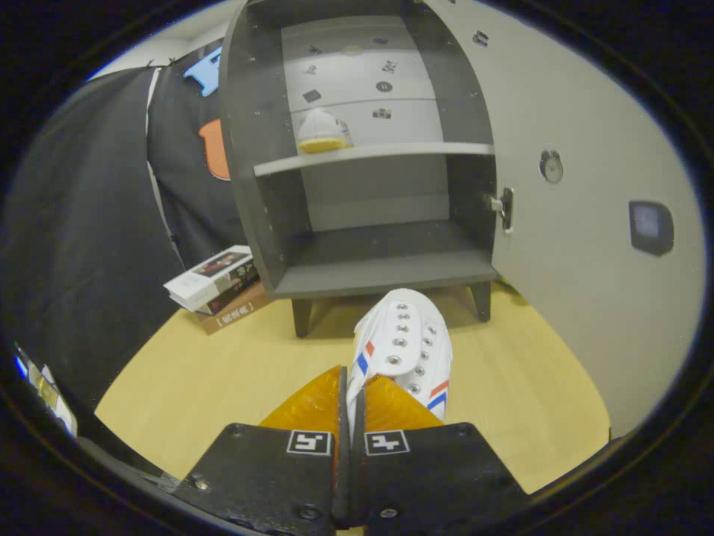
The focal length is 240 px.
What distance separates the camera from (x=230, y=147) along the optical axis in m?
0.22

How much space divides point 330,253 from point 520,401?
43.9 centimetres

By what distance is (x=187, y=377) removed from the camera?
31.2cm

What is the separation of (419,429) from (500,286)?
560 mm

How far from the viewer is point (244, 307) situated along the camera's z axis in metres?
0.51

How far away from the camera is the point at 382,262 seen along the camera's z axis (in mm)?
399

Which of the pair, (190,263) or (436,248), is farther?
(190,263)

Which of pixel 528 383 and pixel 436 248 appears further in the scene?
pixel 436 248

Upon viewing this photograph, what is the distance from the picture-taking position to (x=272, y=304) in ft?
1.84

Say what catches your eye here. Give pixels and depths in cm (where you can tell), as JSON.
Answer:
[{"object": "open dark-grey shoe cabinet", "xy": [385, 261], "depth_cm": 40.1}, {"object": "wooden floor", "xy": [221, 380]}]

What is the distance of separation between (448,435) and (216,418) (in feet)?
1.14

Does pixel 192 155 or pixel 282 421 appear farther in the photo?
pixel 192 155

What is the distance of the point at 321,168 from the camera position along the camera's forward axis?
20.70 inches

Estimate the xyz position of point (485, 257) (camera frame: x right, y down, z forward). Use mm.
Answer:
(216, -20, 362)

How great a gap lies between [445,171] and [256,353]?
2.061 ft

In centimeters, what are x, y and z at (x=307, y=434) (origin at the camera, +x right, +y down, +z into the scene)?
(-1.7, 7.0, 6.6)

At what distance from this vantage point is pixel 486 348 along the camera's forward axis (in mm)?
338

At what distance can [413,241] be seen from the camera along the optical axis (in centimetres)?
46.7
